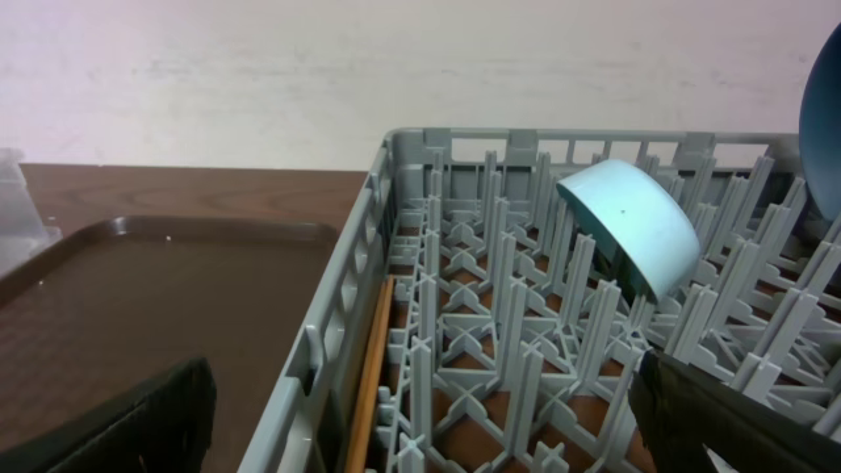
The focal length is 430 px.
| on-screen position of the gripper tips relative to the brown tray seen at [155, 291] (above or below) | below |
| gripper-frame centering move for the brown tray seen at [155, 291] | 23.8cm left / 13.5cm down |
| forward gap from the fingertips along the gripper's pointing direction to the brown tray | 25.5cm |
